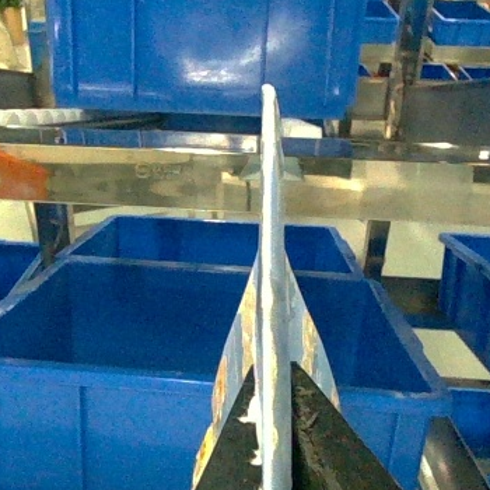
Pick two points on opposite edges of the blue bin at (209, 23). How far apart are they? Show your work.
Actual size ~ 33.0 cm
Edge pixels: (48, 17), (361, 29)
Size in the image = sqrt((361 - 48)**2 + (29 - 17)**2) = 313 px
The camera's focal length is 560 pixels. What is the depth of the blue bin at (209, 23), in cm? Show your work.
Distance from the camera = focal length * actual size / size in the image = 560 * 33.0 / 313 = 59.0 cm
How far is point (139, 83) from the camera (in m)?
0.61
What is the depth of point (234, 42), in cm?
58.7
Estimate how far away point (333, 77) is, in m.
0.59
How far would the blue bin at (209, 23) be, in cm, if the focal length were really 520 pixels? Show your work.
Distance from the camera = focal length * actual size / size in the image = 520 * 33.0 / 313 = 54.8 cm
